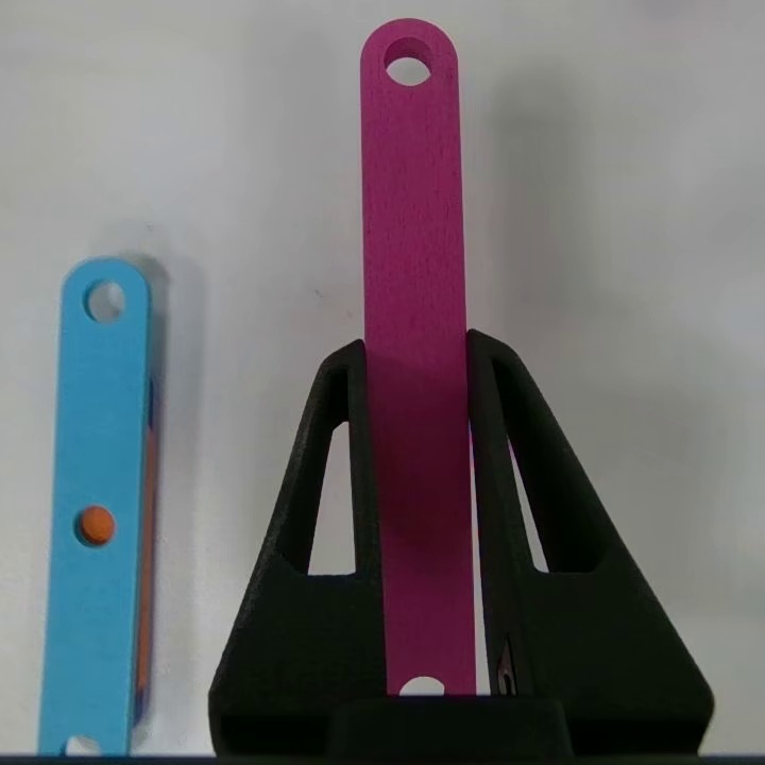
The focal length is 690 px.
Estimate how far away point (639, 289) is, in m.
0.160
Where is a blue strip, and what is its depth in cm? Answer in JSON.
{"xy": [104, 349], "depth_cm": 15.3}
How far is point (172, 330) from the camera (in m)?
0.165
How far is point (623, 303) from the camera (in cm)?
16.0
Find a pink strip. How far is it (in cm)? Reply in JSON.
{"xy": [411, 115], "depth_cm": 13.1}
